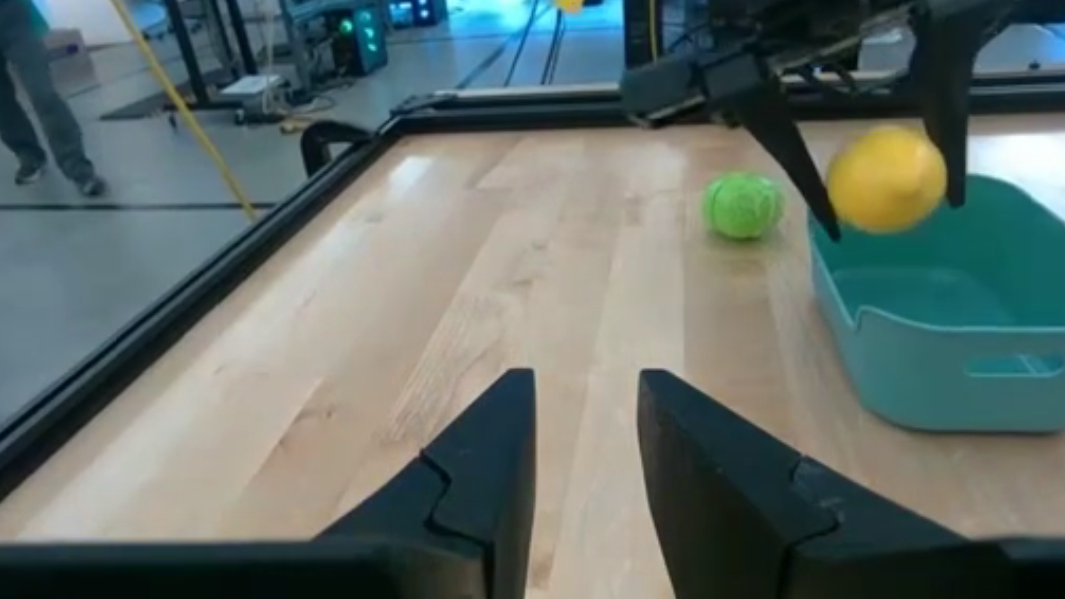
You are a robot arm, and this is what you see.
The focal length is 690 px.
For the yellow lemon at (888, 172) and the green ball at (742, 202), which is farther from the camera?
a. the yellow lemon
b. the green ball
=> b. the green ball
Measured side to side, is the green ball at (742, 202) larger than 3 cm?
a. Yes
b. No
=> a. Yes
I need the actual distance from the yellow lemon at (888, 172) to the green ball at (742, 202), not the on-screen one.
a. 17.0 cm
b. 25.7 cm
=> a. 17.0 cm
